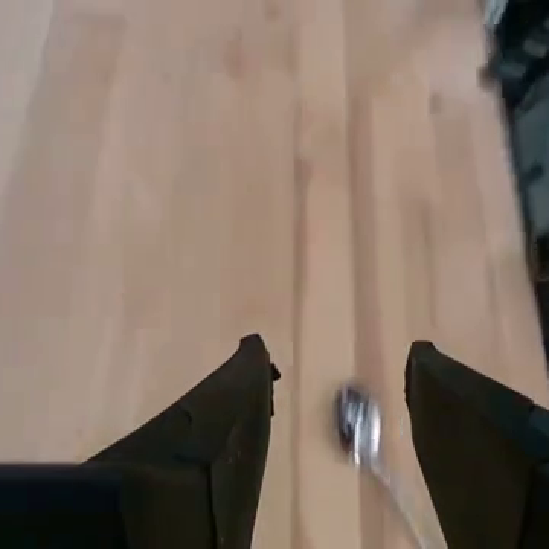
Prompt: Quick check: fingertips to the spoon at column 359, row 410, along the approach axis, how far? Answer in a sentence.
Response: Depth-wise, along the approach, the spoon at column 359, row 410 lies in front of the fingers by 187 mm.

Prompt: Identify whether the spoon at column 359, row 410 is left or right of the gripper in the image. Answer in a sentence.
Response: The spoon at column 359, row 410 lies to the gripper's right.

Prompt: How much higher or lower than the tool line is the spoon at column 359, row 410, as seen by the wrist camera? Answer in a sentence.
Response: The up/down offset of the spoon at column 359, row 410 from the tool axis, in the gripper's frame, is 142 mm down.

